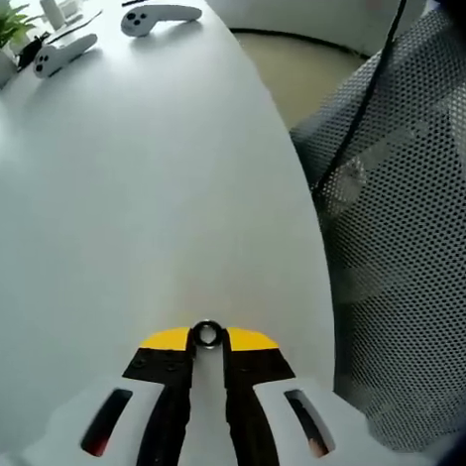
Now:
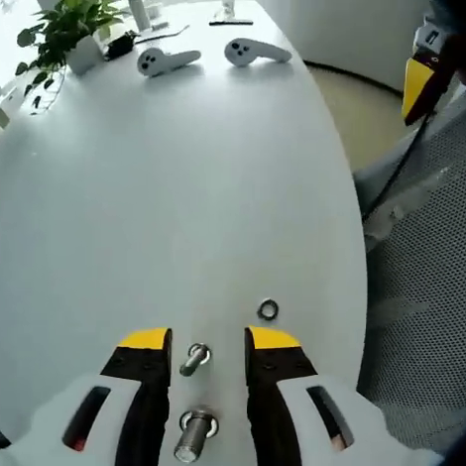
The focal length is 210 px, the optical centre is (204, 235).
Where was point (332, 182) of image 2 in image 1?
[258, 148]
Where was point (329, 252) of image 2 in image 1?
[262, 254]
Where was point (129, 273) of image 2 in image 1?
[32, 315]
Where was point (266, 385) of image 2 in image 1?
on the gripper
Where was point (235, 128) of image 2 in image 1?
[123, 108]
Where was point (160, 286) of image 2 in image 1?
[59, 327]
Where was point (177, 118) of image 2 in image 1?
[65, 115]
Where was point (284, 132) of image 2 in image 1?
[185, 96]
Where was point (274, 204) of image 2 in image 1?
[169, 198]
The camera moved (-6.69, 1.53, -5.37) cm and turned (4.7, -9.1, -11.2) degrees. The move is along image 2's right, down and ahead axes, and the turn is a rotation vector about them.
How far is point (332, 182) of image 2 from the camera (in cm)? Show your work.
Match in image 1: (258, 148)
Lens distortion: too large to triangulate
Depth: about 19.7 cm
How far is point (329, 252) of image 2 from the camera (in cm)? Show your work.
Match in image 1: (262, 254)
Lens distortion: too large to triangulate
Depth: about 17.6 cm
